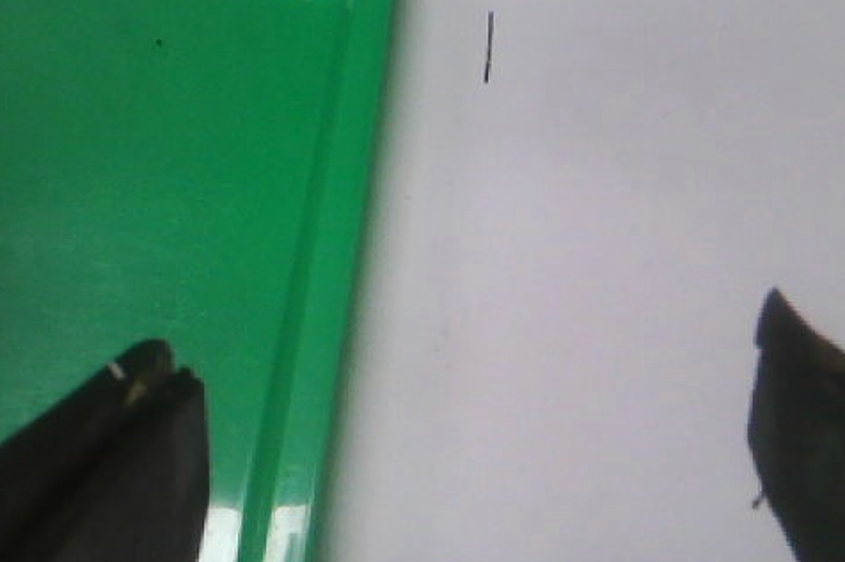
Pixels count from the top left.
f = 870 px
the green tray seen at (137, 54) left/right of gripper ... Left
